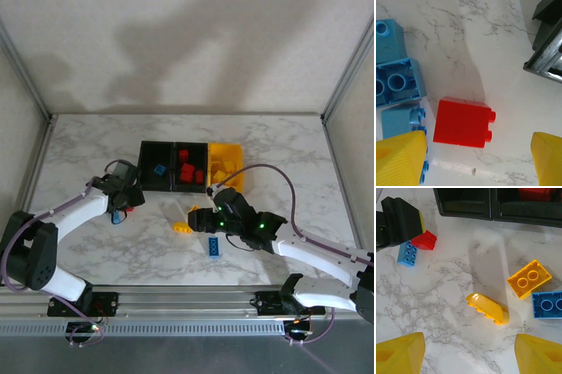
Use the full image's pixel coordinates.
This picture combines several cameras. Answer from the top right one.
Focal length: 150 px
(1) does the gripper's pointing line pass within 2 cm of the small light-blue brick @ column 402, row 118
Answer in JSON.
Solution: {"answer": false}
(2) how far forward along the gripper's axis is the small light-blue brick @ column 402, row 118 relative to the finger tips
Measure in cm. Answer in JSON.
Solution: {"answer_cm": 1.5}
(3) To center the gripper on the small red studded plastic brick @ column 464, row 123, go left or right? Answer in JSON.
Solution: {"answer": "left"}
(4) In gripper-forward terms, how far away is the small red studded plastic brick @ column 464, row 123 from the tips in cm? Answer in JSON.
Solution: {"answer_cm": 1.8}
